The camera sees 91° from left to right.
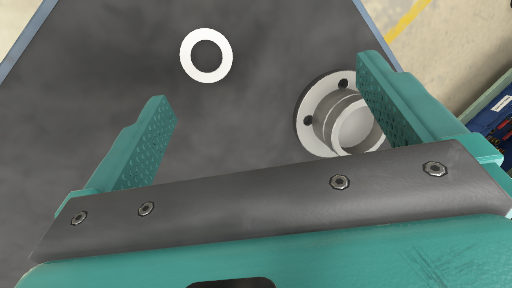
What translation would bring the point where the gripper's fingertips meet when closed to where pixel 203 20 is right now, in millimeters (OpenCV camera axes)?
(-57, -99, 118)

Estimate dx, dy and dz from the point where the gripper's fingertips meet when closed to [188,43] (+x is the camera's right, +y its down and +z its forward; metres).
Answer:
(-0.074, -0.076, 0.121)

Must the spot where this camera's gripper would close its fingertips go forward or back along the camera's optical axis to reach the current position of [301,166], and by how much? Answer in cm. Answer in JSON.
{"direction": "back", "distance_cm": 8.3}

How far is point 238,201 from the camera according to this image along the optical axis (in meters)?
0.062

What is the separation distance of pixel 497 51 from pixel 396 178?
6.796 feet

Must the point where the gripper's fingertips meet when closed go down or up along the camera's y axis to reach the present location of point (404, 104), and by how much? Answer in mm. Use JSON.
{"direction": "down", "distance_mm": 17}

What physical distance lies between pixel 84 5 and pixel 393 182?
0.298m

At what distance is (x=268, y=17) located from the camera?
0.927ft

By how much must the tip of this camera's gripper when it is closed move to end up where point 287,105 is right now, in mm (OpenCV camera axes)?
(40, -19, 184)

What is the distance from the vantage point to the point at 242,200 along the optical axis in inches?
2.44

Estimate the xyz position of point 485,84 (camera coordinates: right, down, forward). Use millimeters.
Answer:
(1431, -371, 1572)

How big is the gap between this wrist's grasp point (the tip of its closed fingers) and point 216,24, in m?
0.163

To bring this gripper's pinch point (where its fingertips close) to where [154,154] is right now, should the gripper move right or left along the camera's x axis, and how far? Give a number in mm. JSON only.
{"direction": "left", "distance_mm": 54}

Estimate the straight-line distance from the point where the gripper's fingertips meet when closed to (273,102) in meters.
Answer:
0.180

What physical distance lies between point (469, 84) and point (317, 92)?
1.752 metres

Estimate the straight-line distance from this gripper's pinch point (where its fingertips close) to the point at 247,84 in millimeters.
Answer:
164

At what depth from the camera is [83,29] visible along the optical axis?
0.803 ft

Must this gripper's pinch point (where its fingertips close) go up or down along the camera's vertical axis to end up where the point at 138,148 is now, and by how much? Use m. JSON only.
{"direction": "down", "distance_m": 0.034}

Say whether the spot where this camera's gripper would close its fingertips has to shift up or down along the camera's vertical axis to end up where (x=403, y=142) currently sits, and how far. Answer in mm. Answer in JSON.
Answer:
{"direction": "down", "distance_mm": 32}

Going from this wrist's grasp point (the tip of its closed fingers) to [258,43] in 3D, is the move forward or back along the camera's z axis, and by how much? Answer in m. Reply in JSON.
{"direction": "forward", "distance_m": 0.142}
